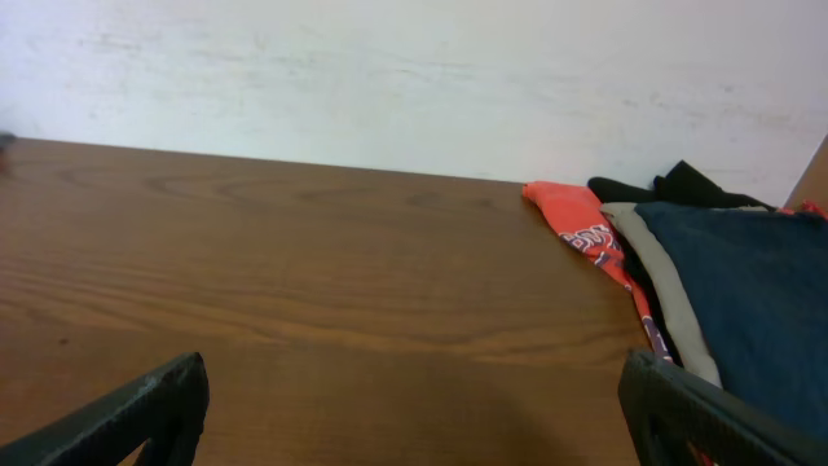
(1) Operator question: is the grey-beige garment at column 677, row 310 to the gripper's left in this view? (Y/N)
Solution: N
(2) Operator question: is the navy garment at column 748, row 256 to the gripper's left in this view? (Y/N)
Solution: N
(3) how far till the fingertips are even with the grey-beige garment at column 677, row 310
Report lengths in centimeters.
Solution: Approx. 20.5 cm.
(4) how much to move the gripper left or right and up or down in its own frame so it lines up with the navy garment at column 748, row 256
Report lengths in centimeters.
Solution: Shift 31.0 cm right and 10.9 cm down.
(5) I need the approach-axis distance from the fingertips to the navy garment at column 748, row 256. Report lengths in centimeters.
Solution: 26.9 cm from the fingertips.
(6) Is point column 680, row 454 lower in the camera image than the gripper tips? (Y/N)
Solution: Y.
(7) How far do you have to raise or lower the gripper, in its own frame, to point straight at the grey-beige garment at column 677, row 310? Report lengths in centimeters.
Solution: You'd move 12.3 cm down.
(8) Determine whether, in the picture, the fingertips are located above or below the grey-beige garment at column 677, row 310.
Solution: The fingertips appear below the grey-beige garment at column 677, row 310 in the picture.
